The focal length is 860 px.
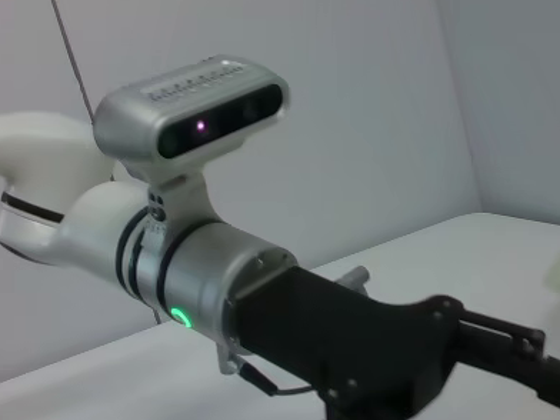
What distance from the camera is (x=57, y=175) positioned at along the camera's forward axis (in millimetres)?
521

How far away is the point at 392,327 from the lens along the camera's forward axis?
35.4 centimetres

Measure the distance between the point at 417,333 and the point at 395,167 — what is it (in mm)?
626

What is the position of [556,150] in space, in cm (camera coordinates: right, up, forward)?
(26.7, 5.7, 83.6)

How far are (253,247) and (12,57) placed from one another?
1.627ft

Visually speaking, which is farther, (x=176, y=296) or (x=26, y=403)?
(x=26, y=403)

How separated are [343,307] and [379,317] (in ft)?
0.059

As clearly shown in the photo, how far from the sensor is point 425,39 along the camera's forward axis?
952mm

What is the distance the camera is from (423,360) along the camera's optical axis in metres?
0.337

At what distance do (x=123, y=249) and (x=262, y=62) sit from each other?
481 millimetres

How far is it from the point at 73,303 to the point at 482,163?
47.1cm

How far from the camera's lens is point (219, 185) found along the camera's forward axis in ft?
2.944

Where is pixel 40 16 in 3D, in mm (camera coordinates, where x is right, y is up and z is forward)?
(-222, 180, 819)

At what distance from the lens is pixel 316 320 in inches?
14.57

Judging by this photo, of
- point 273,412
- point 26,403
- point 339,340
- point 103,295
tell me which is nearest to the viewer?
point 339,340

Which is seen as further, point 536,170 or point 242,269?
point 536,170

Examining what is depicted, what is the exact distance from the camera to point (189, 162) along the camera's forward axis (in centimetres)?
39.7

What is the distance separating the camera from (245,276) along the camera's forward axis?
0.399 metres

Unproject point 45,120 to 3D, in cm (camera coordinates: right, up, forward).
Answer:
(-14.2, 5.4, 53.0)

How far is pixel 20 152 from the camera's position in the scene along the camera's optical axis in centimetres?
51.5

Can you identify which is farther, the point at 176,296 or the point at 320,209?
the point at 320,209

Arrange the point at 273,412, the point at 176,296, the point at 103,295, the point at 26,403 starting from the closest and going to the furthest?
1. the point at 176,296
2. the point at 273,412
3. the point at 26,403
4. the point at 103,295

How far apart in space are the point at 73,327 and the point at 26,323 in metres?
0.045
